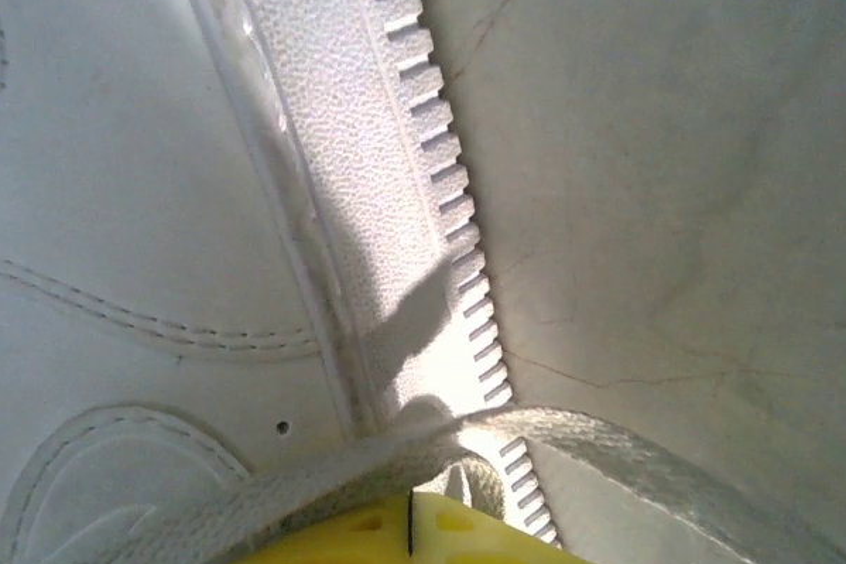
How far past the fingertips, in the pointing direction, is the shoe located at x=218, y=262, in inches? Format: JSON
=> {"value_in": 0.3}
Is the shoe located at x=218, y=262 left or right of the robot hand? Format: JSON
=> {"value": "left"}
